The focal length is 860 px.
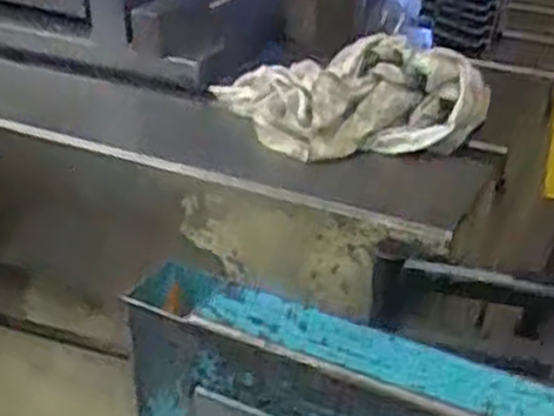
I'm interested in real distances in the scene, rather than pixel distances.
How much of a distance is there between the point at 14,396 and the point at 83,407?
0.290 feet

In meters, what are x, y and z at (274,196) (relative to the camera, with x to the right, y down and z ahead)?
(-0.002, -0.008, 0.602)

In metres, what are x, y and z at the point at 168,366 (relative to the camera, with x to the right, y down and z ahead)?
(-0.052, 0.076, 0.417)

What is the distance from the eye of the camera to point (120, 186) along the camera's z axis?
2.200 ft

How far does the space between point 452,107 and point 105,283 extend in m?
0.320

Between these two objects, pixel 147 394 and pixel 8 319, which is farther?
pixel 8 319

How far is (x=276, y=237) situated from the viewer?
24.30 inches

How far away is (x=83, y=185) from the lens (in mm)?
688

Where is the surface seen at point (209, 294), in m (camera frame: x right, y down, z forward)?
(-0.033, 0.042, 0.418)

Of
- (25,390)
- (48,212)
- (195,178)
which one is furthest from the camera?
(25,390)

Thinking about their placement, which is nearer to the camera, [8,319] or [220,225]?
[220,225]

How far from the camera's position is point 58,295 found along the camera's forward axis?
30.13 inches

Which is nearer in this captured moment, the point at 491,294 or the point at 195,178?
the point at 491,294

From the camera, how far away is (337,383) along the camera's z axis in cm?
37.3

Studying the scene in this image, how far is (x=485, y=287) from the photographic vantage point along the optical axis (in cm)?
54.4

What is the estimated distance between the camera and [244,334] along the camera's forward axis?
0.392 meters

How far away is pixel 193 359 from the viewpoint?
406 mm

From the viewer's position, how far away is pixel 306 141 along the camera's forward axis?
624 millimetres

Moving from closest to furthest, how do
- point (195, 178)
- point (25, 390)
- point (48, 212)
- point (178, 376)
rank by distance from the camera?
point (178, 376) → point (195, 178) → point (48, 212) → point (25, 390)

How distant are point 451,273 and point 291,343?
194 mm

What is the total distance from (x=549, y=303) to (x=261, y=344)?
0.768 ft

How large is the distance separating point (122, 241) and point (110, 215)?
0.023m

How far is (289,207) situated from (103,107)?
225 millimetres
